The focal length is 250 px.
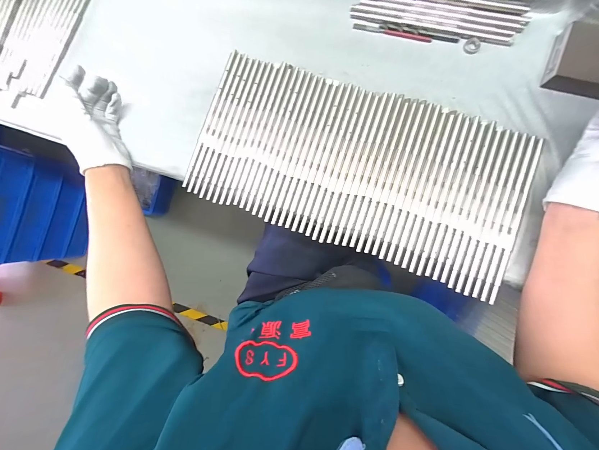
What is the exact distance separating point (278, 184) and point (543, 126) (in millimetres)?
338

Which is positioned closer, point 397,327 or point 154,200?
point 397,327

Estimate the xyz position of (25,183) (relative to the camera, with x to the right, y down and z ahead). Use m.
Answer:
(-0.949, -0.143, 0.870)

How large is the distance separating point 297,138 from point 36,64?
0.44 metres

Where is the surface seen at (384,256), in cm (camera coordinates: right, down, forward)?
(11.0, 4.0, 32.4)

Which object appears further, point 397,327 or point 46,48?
point 46,48

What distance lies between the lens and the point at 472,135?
1.053 ft

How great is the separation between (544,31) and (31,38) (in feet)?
2.44

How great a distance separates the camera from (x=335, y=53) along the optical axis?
0.36 meters

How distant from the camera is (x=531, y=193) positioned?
0.31 meters

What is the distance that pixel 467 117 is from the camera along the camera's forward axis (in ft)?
1.06

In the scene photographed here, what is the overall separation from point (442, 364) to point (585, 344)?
0.19 m

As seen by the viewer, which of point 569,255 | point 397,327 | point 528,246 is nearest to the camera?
point 397,327

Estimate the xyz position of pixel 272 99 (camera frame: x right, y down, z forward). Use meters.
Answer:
(-0.038, -0.177, 0.355)

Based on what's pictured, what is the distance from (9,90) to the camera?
40.5cm

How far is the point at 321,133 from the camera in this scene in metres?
0.34

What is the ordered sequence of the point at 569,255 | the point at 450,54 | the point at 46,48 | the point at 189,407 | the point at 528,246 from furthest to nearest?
1. the point at 46,48
2. the point at 450,54
3. the point at 528,246
4. the point at 569,255
5. the point at 189,407

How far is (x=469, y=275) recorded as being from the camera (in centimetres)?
31.0

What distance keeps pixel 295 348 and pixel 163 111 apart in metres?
0.39

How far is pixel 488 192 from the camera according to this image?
1.025 feet

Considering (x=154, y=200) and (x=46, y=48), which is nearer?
(x=46, y=48)

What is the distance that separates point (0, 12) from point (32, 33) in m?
0.06

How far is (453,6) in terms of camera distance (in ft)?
1.08
